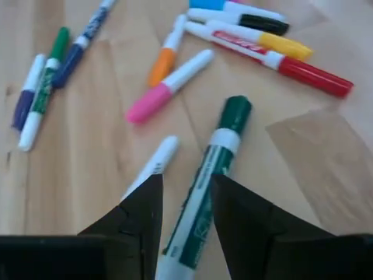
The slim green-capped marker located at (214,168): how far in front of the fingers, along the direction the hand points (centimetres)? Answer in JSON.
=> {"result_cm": 2.7}
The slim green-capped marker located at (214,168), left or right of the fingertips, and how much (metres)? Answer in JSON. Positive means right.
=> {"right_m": 0.016}
